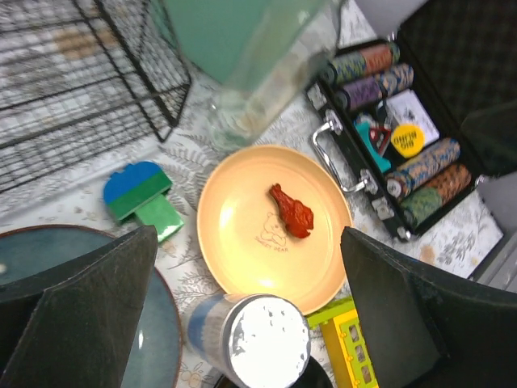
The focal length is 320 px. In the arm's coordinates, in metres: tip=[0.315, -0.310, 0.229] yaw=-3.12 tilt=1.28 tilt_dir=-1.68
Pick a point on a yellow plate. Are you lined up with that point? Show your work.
Yellow plate: at (252, 258)
Spot straight below the gripper: (170, 281)
Offset right in the picture ≈ 0.087 m
Offset up in the picture ≈ 0.030 m
Picture right, in the arm's axes = (cos(yaw), sin(yaw)) = (cos(-3.12), sin(-3.12)) = (-1.000, -0.022)
Picture up, in the arm's axes = (-sin(yaw), cos(yaw)) = (0.022, -1.000)
Move = offset right × picture right + offset up × picture up = 0.087 × (-1.000, -0.022) + 0.030 × (0.022, -1.000) = (-0.086, -0.032) m
Target = tip + move = (0.315, -0.310) + (-0.086, -0.032) = (0.229, -0.342) m
Distance to move = √((-0.086)² + (-0.032)²) = 0.092 m
Lined up (within 0.02 m)? 0.092 ≥ 0.02, so no
